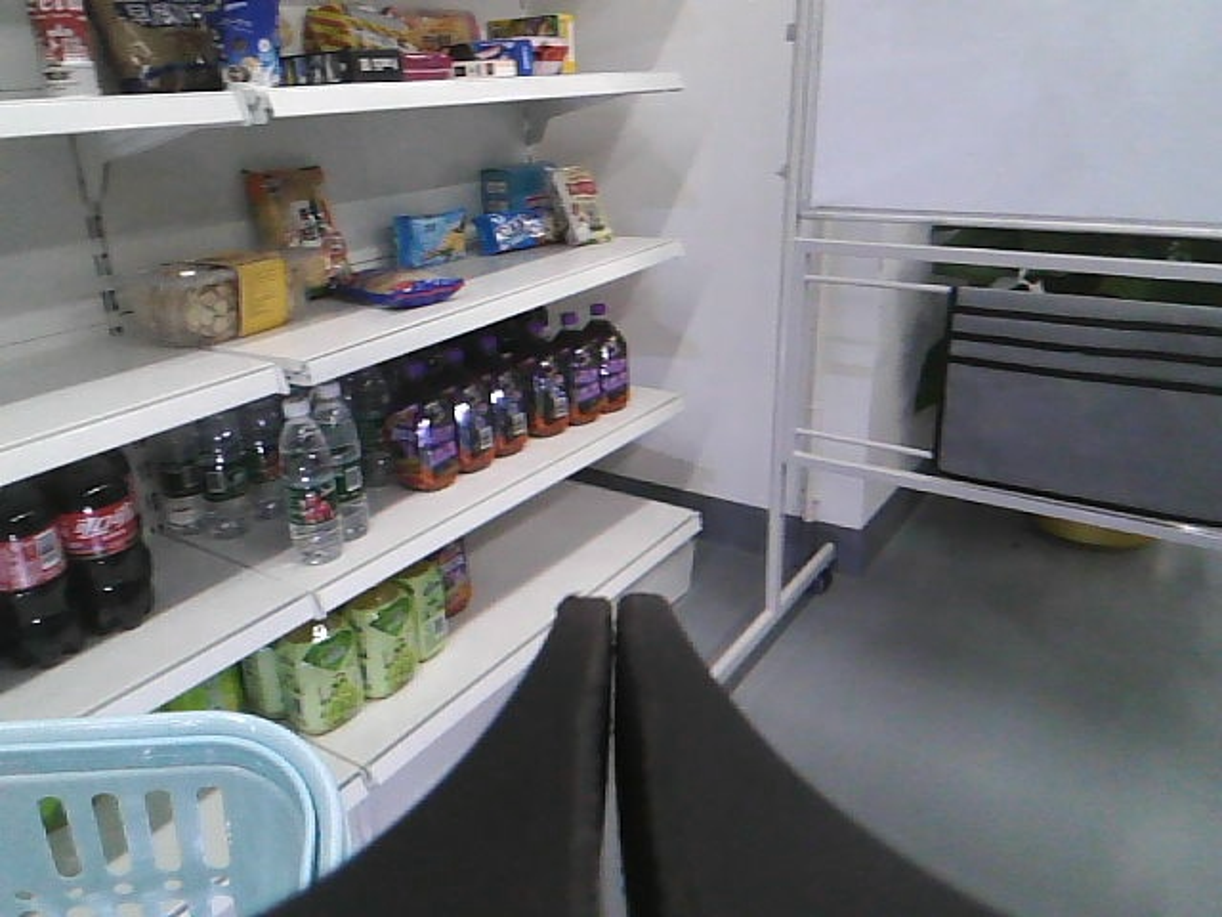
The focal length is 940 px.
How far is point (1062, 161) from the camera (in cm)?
122.3
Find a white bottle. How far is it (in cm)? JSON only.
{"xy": [312, 501], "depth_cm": 121.4}
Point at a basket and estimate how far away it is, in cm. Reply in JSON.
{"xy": [205, 778], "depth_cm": 32.1}
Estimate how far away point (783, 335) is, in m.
1.511
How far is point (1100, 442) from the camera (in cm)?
129.5
